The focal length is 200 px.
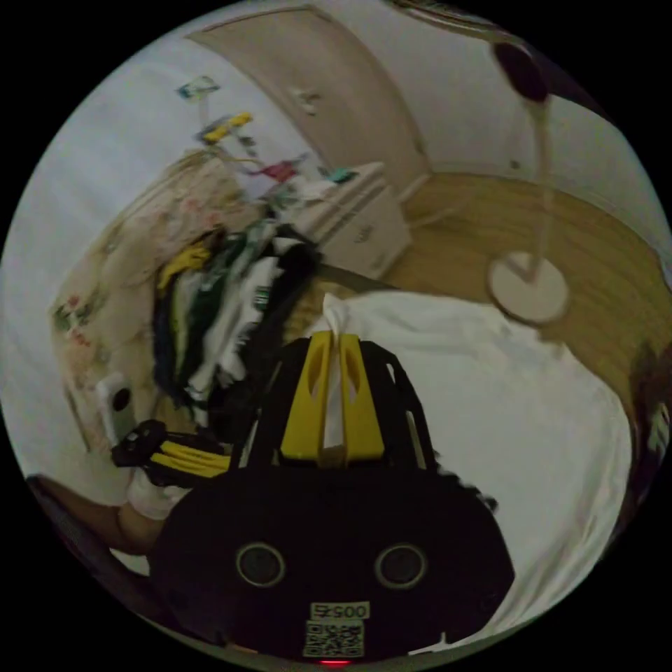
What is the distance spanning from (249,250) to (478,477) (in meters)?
0.604

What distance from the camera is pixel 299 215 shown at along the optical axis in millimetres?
684

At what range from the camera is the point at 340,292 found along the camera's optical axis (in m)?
0.405

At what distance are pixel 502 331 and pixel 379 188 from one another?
784 millimetres

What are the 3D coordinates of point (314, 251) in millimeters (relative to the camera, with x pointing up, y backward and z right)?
(239, -493, -62)

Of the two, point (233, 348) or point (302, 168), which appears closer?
point (233, 348)

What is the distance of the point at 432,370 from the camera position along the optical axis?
0.233m

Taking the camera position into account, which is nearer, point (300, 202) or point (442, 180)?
point (300, 202)

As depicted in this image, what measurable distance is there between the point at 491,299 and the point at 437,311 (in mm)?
639

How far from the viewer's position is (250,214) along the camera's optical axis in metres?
0.736

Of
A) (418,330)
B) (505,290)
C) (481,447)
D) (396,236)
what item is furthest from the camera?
(396,236)

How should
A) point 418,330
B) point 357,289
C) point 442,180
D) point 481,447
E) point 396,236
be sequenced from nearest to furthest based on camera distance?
point 481,447 < point 418,330 < point 357,289 < point 396,236 < point 442,180

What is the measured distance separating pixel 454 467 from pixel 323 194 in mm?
849

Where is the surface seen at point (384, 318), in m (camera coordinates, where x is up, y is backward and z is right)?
(0.035, -0.297, 0.073)

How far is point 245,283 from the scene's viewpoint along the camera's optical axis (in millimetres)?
436

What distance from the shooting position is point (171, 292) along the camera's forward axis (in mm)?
394

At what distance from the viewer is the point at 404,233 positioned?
866 mm

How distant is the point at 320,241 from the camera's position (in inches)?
25.99

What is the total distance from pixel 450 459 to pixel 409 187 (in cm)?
185.9

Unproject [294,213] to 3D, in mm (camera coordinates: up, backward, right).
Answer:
(526, -699, -179)

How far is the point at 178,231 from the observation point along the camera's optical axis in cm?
56.1

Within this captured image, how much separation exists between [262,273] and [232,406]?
319mm

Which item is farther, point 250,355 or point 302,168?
point 302,168
